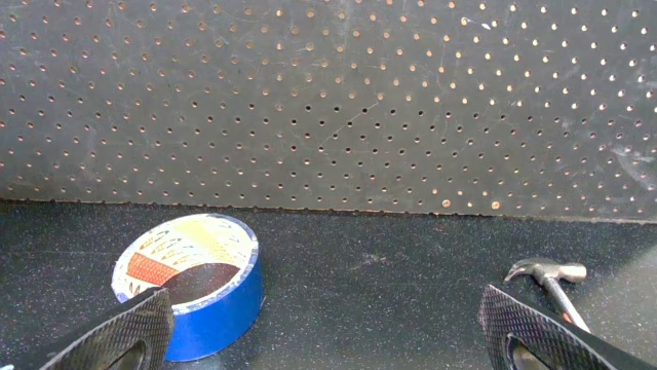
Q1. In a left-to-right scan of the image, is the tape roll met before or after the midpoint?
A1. before

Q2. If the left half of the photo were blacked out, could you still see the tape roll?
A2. no

